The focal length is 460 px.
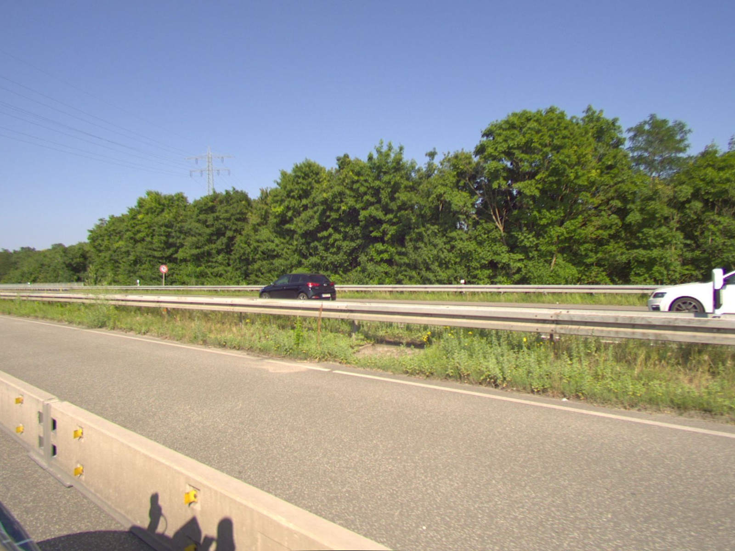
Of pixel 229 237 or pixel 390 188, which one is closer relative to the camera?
pixel 390 188

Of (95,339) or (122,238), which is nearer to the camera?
(95,339)

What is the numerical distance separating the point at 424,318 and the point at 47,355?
7814mm

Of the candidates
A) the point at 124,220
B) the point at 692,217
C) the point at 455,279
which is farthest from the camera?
the point at 124,220

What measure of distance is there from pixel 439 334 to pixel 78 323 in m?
13.5

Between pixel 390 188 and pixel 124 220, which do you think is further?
pixel 124 220

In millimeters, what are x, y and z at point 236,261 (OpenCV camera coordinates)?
(-11897, -1249, 41162)

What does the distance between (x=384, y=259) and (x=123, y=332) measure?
18.9 metres

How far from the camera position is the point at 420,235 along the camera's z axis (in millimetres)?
27850

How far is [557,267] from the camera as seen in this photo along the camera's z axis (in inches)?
945

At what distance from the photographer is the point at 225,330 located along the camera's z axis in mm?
11428

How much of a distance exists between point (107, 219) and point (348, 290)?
4969 centimetres

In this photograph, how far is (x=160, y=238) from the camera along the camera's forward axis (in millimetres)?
45786

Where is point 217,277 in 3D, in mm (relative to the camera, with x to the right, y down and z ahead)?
(-14103, 147, 42370)

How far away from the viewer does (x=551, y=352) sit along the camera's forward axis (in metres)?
6.98

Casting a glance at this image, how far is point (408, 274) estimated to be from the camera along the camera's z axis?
1138 inches

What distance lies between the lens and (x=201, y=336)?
10.5 m

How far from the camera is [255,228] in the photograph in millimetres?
36644

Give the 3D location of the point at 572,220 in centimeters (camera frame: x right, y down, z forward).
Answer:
(1080, -285, 2462)

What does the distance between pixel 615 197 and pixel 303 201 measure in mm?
20491

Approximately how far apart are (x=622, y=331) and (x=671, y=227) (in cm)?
1952

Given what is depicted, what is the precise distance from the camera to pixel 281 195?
33.9m

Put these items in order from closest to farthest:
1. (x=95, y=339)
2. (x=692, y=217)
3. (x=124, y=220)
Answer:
1. (x=95, y=339)
2. (x=692, y=217)
3. (x=124, y=220)
